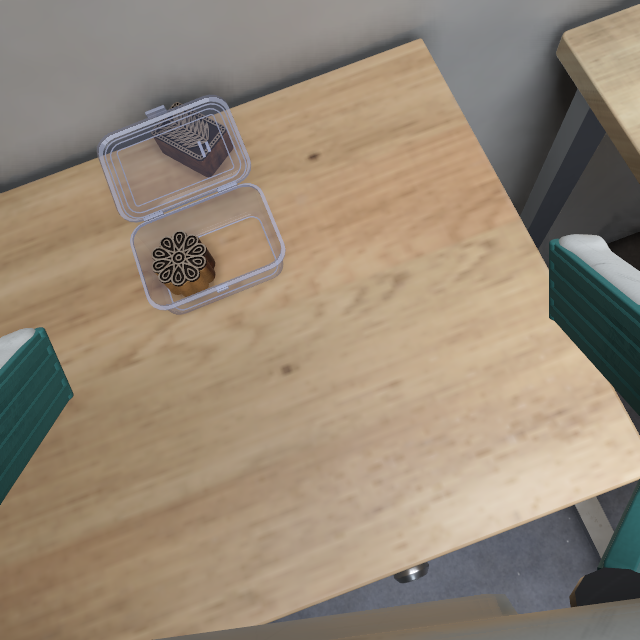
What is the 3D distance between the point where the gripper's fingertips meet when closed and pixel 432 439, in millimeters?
320

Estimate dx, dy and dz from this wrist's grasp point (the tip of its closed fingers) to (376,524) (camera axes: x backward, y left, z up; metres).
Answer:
(-0.275, -0.049, -0.155)

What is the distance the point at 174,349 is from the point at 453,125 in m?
0.328

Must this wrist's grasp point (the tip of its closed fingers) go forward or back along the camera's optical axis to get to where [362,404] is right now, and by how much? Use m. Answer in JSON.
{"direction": "forward", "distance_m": 0.305}

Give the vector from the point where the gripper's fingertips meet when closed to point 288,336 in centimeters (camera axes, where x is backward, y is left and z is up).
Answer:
(-33.0, 2.1, -1.4)

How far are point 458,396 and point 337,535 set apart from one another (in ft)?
0.471

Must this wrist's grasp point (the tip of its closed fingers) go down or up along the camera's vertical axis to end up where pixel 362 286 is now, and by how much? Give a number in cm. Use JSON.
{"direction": "up", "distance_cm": 2.9}

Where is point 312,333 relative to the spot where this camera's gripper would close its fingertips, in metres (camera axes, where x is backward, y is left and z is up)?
(-0.329, 0.000, -0.011)

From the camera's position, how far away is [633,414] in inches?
53.55

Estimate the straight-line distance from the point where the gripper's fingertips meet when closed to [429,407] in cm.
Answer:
32.1

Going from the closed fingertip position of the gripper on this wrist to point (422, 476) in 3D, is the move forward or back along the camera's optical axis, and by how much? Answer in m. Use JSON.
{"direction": "forward", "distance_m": 0.283}

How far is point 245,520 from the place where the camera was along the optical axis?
0.458 metres

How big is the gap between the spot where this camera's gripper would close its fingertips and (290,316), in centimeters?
33.6

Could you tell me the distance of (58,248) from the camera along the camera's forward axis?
55.3 centimetres

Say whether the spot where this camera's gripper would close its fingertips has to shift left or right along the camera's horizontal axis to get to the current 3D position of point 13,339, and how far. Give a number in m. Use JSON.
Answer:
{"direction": "left", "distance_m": 0.078}

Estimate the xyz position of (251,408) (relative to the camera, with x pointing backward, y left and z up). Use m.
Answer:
(-0.486, 0.056, -0.073)

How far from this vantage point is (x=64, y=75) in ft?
1.633

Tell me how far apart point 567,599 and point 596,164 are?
89.7cm

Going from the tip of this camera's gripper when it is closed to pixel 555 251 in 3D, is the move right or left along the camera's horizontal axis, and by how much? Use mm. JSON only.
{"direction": "right", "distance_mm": 70}

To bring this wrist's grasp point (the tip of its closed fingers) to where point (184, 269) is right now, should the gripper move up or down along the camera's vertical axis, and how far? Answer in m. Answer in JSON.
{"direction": "up", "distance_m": 0.042}
